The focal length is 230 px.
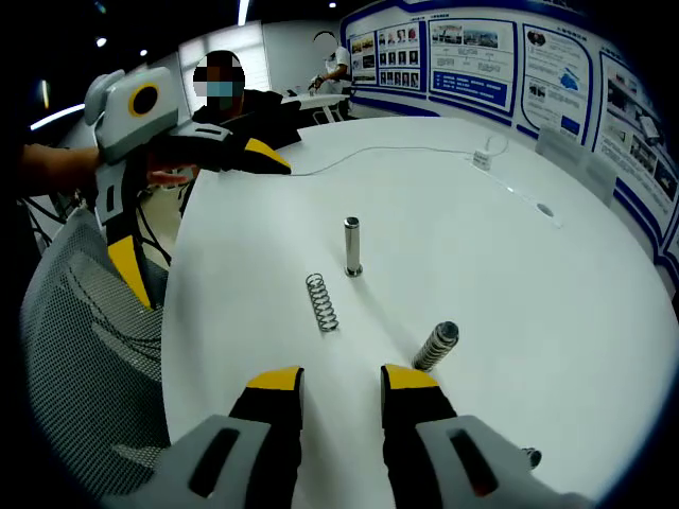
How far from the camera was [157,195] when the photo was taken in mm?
2503

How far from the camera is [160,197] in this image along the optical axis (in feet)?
7.901

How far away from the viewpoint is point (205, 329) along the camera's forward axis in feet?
0.567

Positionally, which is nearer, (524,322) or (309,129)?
(524,322)

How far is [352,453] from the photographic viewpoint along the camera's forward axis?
0.105 metres

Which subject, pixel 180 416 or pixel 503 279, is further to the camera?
pixel 503 279

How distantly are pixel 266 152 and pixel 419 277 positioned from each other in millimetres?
180

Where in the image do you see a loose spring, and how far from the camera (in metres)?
(320, 302), 0.178 metres

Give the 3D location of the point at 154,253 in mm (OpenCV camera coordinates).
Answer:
(-1739, -82, 1512)

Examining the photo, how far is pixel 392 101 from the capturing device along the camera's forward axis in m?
2.766

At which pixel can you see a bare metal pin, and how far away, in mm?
[350, 247], 183 mm

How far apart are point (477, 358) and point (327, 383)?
117 millimetres

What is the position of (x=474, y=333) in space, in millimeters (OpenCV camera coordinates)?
(109, 59, 156)

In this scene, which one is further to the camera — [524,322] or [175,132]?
[524,322]

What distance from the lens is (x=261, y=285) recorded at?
20.6cm

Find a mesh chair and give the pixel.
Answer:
(74, 351)

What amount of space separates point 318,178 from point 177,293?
276mm

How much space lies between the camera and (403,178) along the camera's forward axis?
0.340 meters

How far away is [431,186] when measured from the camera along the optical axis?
32.3 cm

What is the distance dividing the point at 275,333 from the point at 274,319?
0.044ft
